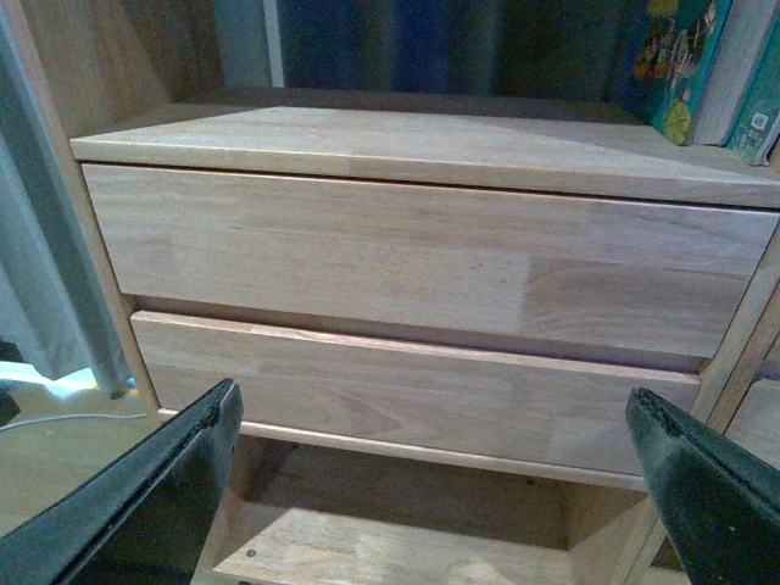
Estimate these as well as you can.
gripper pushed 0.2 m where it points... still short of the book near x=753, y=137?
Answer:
yes
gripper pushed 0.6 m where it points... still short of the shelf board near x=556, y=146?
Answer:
no
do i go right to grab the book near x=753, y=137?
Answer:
yes
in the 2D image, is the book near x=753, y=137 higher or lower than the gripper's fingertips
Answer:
higher
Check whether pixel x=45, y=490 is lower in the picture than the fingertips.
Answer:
yes
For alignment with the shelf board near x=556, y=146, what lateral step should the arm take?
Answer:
right: 0.129 m
